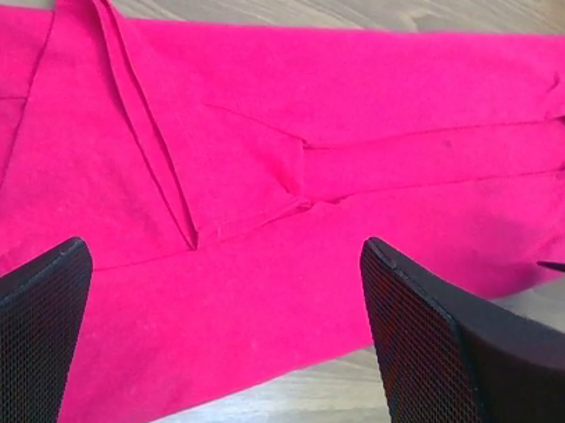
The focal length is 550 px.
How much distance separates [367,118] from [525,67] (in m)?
0.23

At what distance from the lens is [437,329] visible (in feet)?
0.31

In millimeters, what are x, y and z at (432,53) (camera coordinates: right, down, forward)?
(131, -139, 478)

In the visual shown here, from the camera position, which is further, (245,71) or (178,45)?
(245,71)

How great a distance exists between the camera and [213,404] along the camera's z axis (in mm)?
347

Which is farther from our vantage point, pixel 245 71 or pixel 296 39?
pixel 296 39

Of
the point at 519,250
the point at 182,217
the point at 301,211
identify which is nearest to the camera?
the point at 182,217

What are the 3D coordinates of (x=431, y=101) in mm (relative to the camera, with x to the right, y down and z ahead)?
(128, -95, 475)

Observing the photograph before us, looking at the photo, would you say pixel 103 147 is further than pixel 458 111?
No

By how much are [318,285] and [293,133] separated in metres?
0.11

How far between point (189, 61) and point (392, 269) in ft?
0.85

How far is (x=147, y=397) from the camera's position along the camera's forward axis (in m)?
0.32

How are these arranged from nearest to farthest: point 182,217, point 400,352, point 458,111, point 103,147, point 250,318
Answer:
point 400,352 < point 103,147 < point 182,217 < point 250,318 < point 458,111

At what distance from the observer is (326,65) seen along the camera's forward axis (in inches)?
16.00

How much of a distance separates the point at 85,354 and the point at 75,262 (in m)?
0.18

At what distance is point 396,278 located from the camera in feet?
0.39

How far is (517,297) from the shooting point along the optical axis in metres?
0.54

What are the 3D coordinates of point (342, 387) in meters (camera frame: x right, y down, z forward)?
(0.043, 0.128, 0.407)

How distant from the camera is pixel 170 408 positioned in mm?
323

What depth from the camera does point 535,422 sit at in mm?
64

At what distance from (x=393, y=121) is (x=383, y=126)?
1.3 centimetres

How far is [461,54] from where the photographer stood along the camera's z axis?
1.641 feet

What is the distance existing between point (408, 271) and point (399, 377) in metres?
0.02
